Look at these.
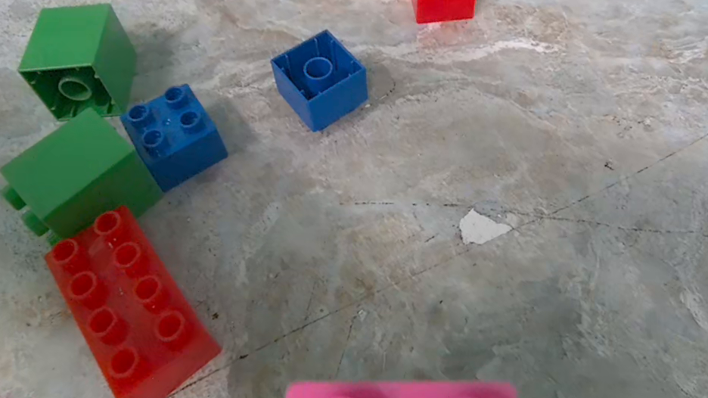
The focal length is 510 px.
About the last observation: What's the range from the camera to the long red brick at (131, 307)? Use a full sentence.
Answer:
The camera is separated from the long red brick at (131, 307) by 18 centimeters.
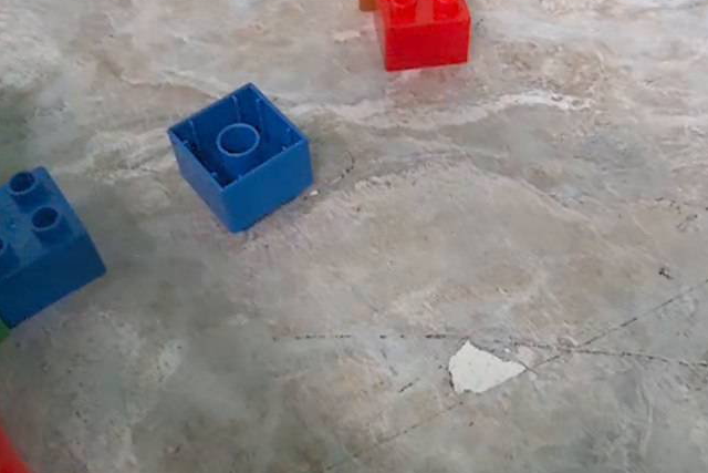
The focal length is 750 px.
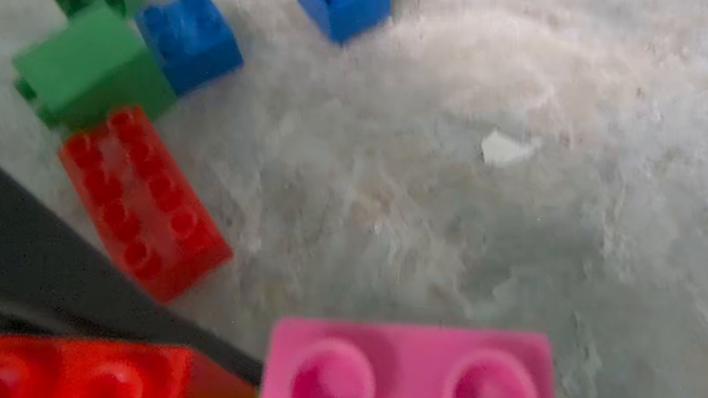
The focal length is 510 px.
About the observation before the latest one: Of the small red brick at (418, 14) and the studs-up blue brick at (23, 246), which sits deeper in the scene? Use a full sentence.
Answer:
As for the small red brick at (418, 14) and the studs-up blue brick at (23, 246), the farther away is the small red brick.
